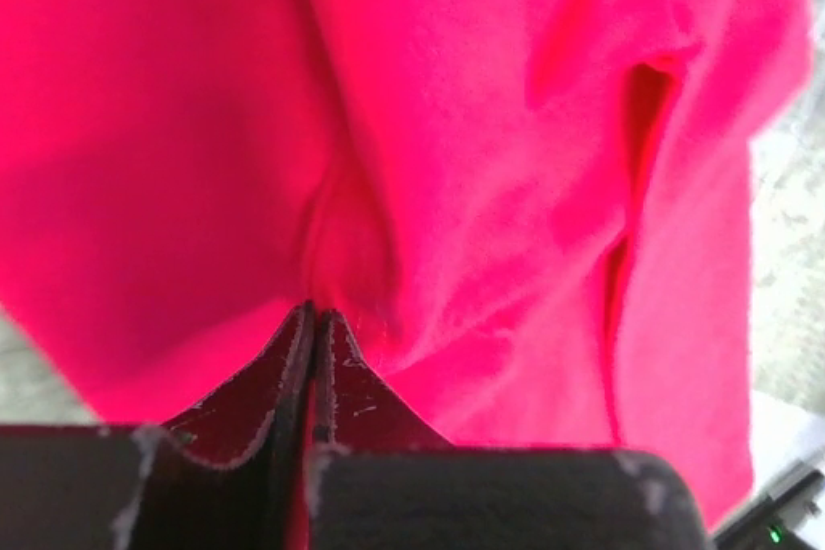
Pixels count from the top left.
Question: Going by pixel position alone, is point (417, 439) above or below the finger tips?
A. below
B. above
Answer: A

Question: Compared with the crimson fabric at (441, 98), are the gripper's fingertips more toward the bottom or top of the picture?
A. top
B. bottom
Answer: B

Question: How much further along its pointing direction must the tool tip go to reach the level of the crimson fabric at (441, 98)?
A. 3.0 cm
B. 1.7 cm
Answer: A

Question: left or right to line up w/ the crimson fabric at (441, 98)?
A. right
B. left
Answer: A

